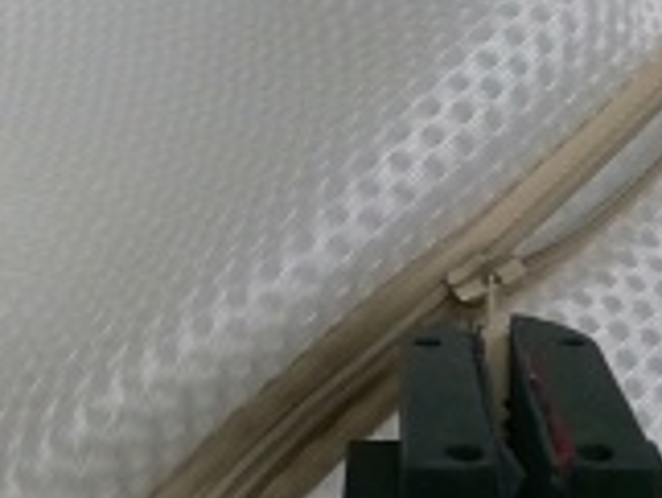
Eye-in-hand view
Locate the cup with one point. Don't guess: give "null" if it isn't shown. null
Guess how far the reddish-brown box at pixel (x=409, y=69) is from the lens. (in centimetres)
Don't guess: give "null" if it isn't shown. null
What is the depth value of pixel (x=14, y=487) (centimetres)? 10.8 cm
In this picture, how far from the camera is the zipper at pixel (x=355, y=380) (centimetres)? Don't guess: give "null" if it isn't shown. 11.6 cm
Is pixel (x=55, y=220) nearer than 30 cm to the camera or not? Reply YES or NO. YES
